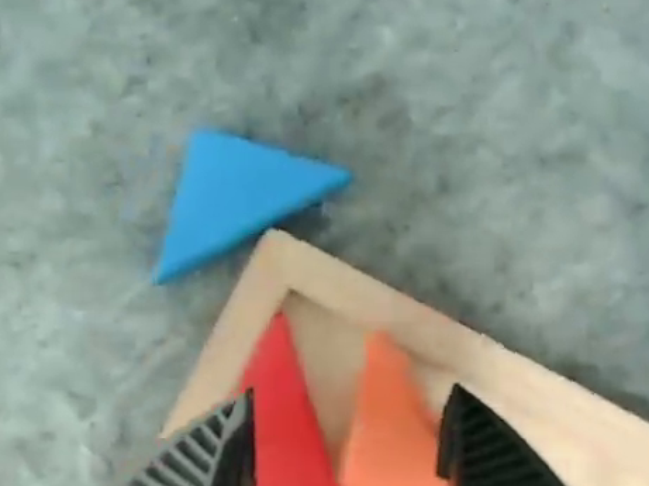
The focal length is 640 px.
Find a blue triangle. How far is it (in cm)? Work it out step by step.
Location: (237, 186)
Endpoints: (200, 131), (256, 234)
Apparent span = √((256 − 200)² + (234 − 131)²) = 117 px
Physical span ≈ 2.6 cm
Distance = focal length × physical span ÷ apparent span = 640 × 2.6 ÷ 117 = 14.2 cm
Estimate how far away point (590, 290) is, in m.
0.15
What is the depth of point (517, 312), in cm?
15.3
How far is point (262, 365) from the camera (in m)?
0.14
